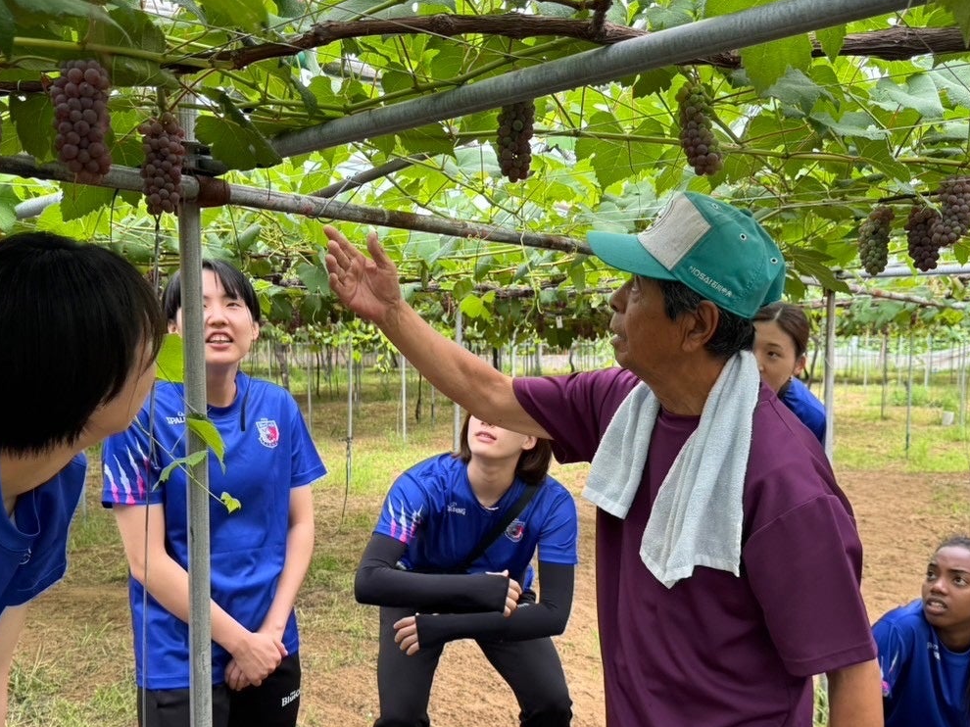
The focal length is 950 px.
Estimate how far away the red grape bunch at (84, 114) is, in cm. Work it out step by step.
Edge pixels: (79, 60), (83, 183)
True size ≈ 13.7 cm
Size in the image = sqrt((83 - 79)^2 + (183 - 60)^2) = 123 px
Distance = focal length * true size / size in the image = 950 * 13.7 / 123 = 105.8 cm
